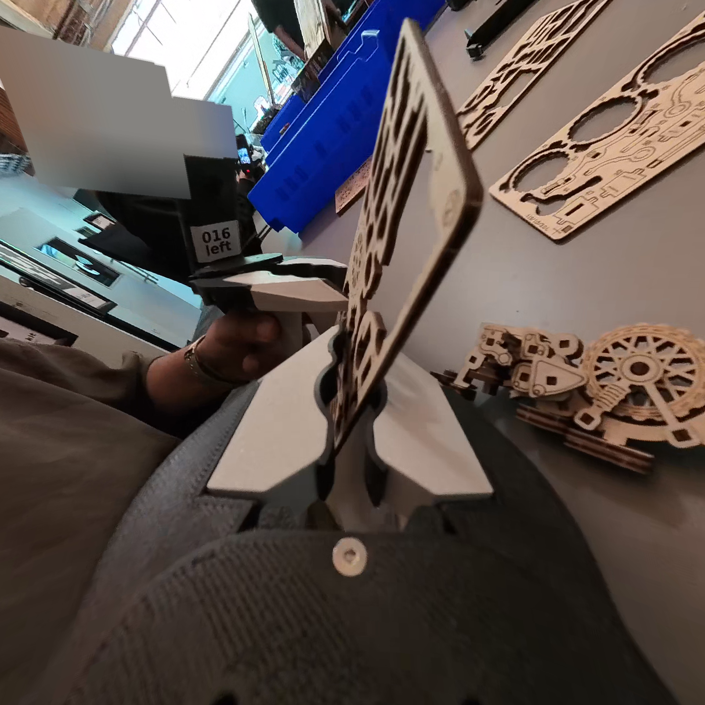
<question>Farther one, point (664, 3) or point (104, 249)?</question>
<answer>point (104, 249)</answer>
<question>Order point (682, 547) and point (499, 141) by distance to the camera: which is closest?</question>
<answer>point (682, 547)</answer>
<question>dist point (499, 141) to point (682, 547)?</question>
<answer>11.8 in</answer>
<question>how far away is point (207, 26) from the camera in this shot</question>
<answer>177.0 in</answer>
